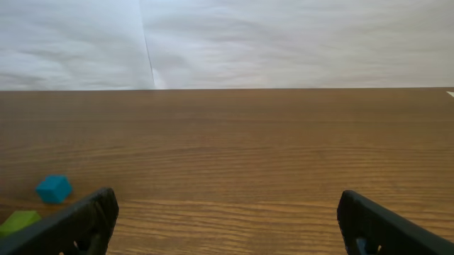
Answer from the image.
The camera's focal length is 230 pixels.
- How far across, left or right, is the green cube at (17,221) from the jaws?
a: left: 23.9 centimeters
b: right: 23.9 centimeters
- a
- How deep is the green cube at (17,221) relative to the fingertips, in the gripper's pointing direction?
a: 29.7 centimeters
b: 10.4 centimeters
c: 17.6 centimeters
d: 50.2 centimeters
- b
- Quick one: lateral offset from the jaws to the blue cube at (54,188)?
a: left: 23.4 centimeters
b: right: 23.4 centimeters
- a
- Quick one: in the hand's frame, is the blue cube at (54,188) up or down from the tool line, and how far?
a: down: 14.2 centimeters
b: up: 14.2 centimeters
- a
